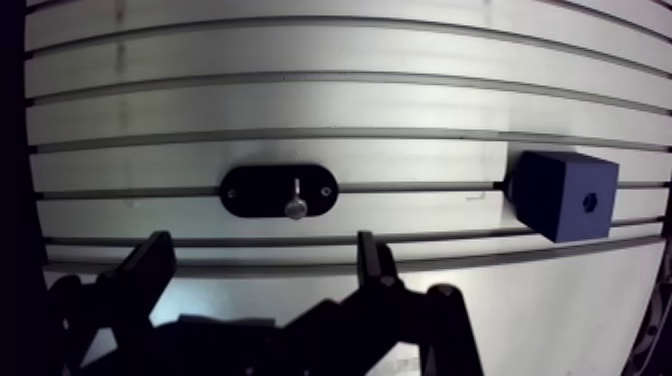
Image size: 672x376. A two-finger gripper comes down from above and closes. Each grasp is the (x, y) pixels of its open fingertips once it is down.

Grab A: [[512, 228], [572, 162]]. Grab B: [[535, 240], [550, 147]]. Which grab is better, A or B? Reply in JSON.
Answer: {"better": "B", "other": "finger_hits_object"}

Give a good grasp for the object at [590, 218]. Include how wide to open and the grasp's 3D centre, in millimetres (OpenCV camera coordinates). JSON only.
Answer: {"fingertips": [[542, 239], [566, 150]], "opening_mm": 90, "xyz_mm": [213, -3, 322]}

